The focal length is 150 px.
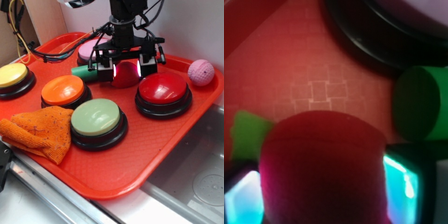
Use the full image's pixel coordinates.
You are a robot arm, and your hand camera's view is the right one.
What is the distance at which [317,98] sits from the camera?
71 mm

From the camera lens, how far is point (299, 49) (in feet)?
0.233

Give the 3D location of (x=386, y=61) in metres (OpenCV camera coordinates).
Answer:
(0.022, -0.022, 0.069)

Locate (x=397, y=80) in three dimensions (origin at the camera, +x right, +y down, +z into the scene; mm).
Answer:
(28, -14, 71)

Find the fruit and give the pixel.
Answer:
(324, 168)

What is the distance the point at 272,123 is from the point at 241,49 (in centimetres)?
3.8

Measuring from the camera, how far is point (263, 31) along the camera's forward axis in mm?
69

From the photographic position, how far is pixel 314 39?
7.3cm

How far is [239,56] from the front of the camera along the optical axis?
6.6cm

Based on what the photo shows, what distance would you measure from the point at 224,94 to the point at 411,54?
0.083 m

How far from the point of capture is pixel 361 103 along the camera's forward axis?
74 millimetres

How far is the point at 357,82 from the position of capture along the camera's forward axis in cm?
7.5

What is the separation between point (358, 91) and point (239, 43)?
60 mm

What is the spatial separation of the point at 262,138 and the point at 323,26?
6.1cm

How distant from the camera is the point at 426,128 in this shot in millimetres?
57
